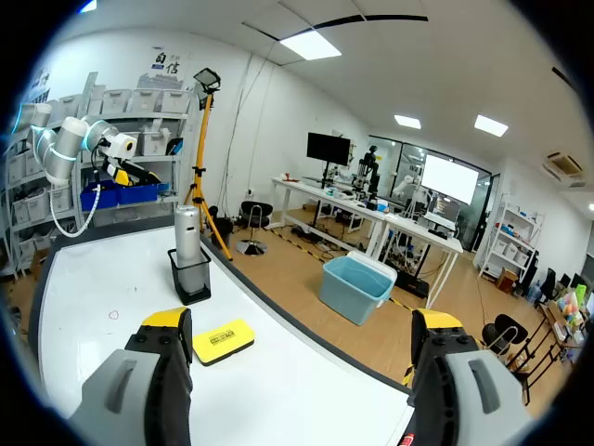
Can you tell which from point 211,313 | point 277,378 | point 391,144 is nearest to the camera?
point 277,378

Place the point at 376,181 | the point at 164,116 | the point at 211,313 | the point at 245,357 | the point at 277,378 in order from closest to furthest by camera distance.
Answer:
1. the point at 277,378
2. the point at 245,357
3. the point at 211,313
4. the point at 164,116
5. the point at 376,181

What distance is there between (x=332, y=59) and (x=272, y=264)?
2940 mm

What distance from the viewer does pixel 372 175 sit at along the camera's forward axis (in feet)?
12.38

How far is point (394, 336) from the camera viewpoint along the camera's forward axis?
1254mm

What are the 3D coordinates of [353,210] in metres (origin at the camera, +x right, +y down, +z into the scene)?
(0.492, -0.164, 1.835)

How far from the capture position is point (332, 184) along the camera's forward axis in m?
3.00

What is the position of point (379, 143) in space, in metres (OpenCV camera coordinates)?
(2.347, -2.552, 5.243)

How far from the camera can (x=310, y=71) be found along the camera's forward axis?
254.5 cm

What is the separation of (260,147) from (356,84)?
2.10m

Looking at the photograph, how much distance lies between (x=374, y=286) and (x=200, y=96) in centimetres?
269.8

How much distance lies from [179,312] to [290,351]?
0.952 feet

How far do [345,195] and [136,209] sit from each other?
91.27 inches

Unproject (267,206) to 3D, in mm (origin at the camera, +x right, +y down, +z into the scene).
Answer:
(-337, -205, 1902)

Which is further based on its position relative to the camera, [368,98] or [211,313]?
[368,98]

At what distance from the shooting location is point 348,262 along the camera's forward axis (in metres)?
1.69

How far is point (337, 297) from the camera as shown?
56.86 inches

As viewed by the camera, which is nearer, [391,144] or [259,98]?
[259,98]

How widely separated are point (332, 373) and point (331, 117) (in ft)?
14.78

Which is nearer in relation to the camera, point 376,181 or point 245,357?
point 245,357

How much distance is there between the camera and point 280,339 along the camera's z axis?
1.060 ft

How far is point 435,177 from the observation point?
1.63 meters

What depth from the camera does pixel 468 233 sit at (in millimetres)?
3966
